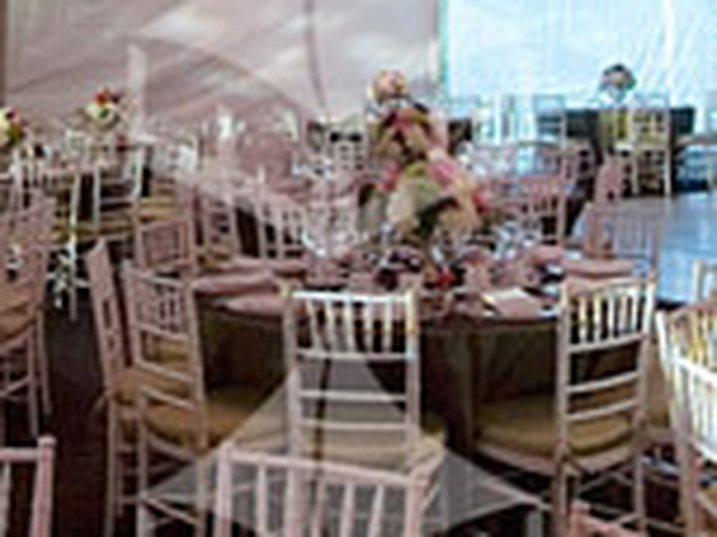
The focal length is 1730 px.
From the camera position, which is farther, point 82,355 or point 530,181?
point 530,181

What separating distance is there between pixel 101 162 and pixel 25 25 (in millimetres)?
2555

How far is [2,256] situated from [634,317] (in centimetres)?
276

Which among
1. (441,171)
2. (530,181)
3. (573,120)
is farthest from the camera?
(573,120)

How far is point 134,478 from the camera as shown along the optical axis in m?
5.80

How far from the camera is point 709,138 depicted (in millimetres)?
16992

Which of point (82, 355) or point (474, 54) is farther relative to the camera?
point (474, 54)

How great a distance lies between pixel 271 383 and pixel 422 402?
575 mm

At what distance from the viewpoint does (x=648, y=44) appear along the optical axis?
60.7 feet

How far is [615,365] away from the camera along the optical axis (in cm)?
531

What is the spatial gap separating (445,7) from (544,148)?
392cm

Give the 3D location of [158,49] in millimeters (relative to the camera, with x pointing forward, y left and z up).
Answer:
(14107, 1642, 1785)

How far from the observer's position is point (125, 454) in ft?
19.1

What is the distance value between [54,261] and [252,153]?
320cm

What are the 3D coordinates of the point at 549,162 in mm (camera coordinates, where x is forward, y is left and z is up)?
(13083, -1427, 793)

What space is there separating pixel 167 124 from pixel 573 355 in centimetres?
943

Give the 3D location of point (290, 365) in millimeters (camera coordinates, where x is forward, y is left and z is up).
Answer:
(4744, 190, -267)

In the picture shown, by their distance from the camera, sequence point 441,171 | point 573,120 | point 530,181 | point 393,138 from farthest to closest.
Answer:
1. point 573,120
2. point 530,181
3. point 393,138
4. point 441,171

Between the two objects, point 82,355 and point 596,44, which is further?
point 596,44

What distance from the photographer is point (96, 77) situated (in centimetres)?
1377

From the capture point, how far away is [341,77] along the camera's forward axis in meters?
15.4

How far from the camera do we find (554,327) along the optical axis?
5.08 metres

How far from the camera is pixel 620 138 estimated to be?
1589 centimetres
